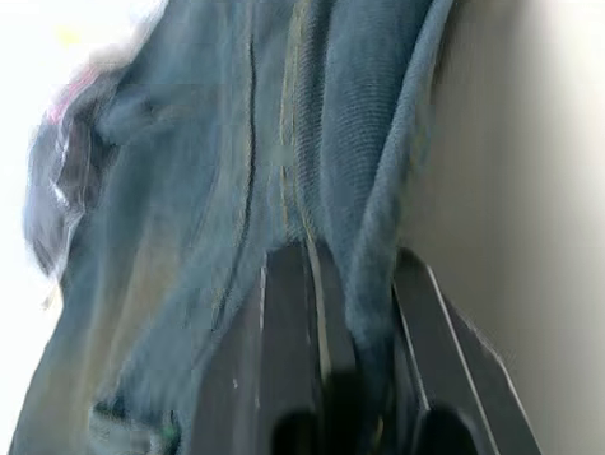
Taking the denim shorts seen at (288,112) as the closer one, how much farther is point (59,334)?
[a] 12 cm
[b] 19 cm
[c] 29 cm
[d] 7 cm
[b]
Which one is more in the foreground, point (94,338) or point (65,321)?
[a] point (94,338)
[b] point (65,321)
[a]
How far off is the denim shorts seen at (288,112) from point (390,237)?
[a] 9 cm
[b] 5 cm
[b]
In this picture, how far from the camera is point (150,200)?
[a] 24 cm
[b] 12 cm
[a]
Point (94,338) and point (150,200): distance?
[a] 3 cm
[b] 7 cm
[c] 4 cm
[b]
